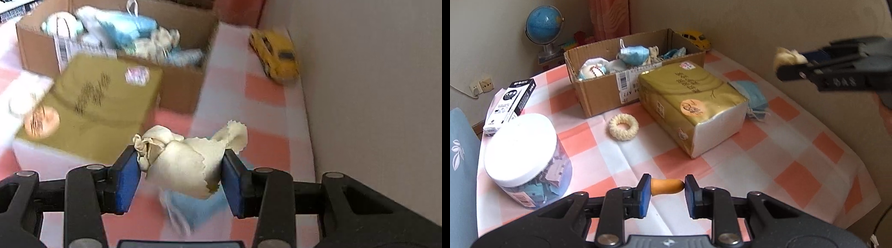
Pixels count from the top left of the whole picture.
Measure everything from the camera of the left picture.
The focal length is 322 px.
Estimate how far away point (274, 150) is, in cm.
32.8
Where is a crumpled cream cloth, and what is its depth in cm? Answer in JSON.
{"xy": [187, 160], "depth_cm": 12.5}
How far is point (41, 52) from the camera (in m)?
0.348
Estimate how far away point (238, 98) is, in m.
0.392
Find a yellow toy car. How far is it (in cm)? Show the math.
Position in the image: (275, 54)
Endpoints: (260, 63), (293, 44)
Size in the image = √((293 − 260)² + (63 − 44)²) = 38 px
Actual size ≈ 5.6 cm
Depth = focal length × actual size ÷ size in the image = 322 × 5.6 ÷ 38 = 47.5 cm
